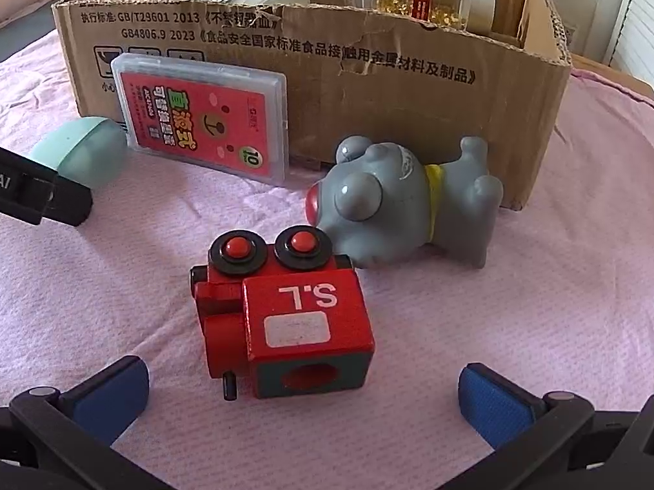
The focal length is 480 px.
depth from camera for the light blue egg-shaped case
8.3 in
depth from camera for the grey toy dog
6.6 in
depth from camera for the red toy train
5.4 in
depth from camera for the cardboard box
7.1 in
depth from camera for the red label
8.2 in
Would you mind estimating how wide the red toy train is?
2.0 in
